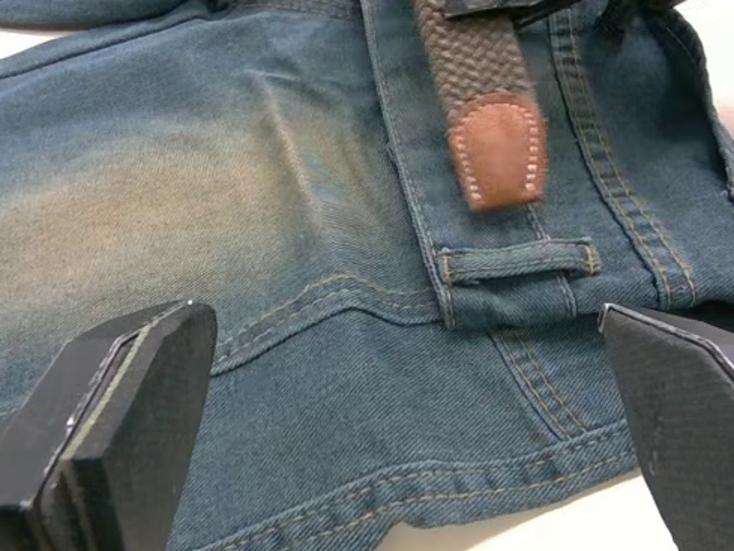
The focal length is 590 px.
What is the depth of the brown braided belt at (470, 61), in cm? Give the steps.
Real size ≈ 3.0 cm
Edges: (434, 75), (519, 44)
Apparent size = √((519 - 434)² + (75 - 44)²) = 90 px
Depth = focal length · real size / apparent size = 590 · 3.0 / 90 = 19.7 cm
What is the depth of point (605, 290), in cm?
18.6
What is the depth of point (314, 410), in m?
0.180
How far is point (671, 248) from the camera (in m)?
0.190
